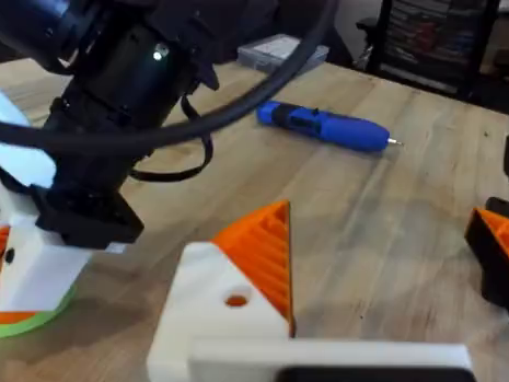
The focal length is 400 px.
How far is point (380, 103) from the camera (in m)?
0.783
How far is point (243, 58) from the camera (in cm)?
84.7
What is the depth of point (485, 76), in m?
1.774
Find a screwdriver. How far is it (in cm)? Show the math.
Location: (322, 123)
Edge pixels: (322, 141), (329, 112)
Size in pixels = √((329 − 322)² + (141 − 112)²) = 30 px
Real size ≈ 4.4 cm
Depth = focal length × real size / size in pixels = 400 × 4.4 / 30 = 58.7 cm
